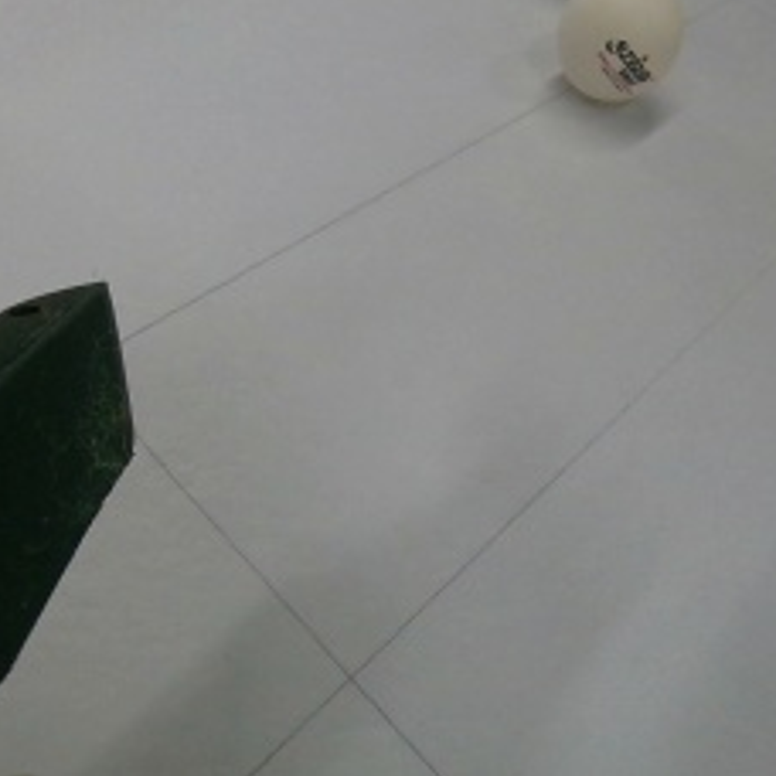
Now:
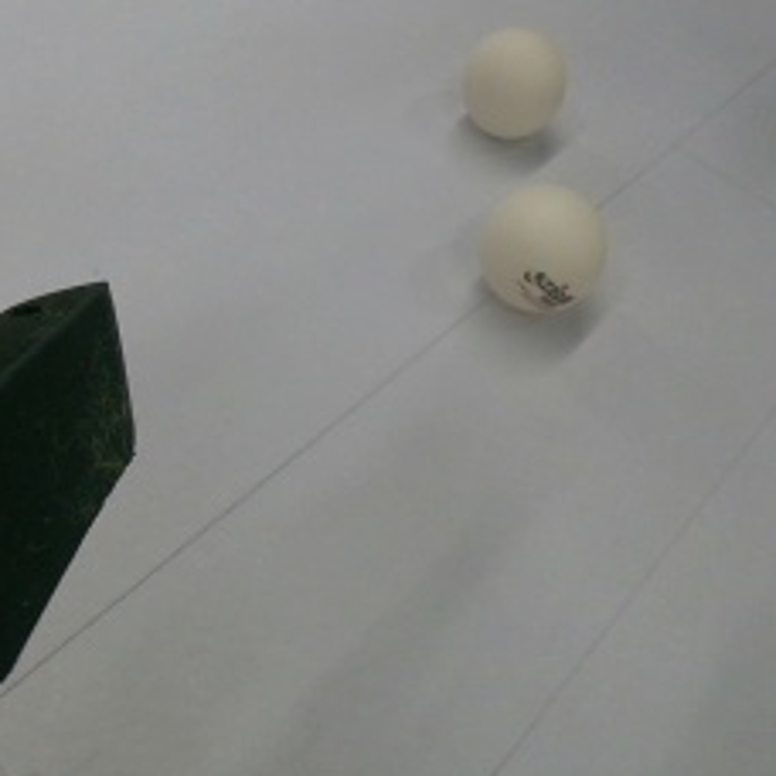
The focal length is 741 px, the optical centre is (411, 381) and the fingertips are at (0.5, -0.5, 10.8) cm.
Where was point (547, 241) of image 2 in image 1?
[630, 13]
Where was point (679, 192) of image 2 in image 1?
[740, 32]
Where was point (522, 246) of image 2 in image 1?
[605, 19]
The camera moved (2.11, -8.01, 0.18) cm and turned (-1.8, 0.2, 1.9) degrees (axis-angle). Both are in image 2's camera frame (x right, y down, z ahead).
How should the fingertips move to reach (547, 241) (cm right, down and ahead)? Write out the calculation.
Same point in image 1: (630, 13)
Lens distortion: small
Corrected for the turn = (630, 13) rotated by (1.8, -0.2, -1.9) degrees = (618, -23)
Disparity in y = -23 - 241 = -264 px
Pixels from centre = -23 - 381 = -404 px
Depth = (focal length * move down - pixels from centre * move ahead) / disparity = (741 * (-8.01) - (-404) * 0.18) / (-264) = (-5935.41 - (-72.72)) / (-264) = -5862.69 / (-264) = 22.2 cm
Right of the camera = (x - centre x) * depth / focal length = (547 - 411) * 22.2 / 741 = 4.1 cm
Down from the camera = (y - centre y) * depth / focal length = (241 - 381) * 22.2 / 741 = -4.2 cm
Offset = (right, down, depth) - fingertips = (4.1, -4.2, 22.2) - (0.5, -0.5, 10.8) = (3.6, -3.7, 11.4) cm
Between the fingers? no
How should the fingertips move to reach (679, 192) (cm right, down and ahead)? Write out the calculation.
Same point in image 1: (740, 32)
Lens distortion: small
Corrected for the turn = (740, 32) rotated by (1.8, -0.2, -1.9) degrees = (730, -7)
Disparity in y = -7 - 192 = -199 px
Pixels from centre = -7 - 381 = -388 px
Depth = (focal length * move down - pixels from centre * move ahead) / disparity = (741 * (-8.01) - (-388) * 0.18) / (-199) = (-5935.41 - (-69.84)) / (-199) = -5865.57 / (-199) = 29.5 cm
Right of the camera = (x - centre x) * depth / focal length = (679 - 411) * 29.5 / 741 = 10.7 cm
Down from the camera = (y - centre y) * depth / focal length = (192 - 381) * 29.5 / 741 = -7.5 cm
Offset = (right, down, depth) - fingertips = (10.7, -7.5, 29.5) - (0.5, -0.5, 10.8) = (10.2, -7.0, 18.7) cm
Between the fingers? no
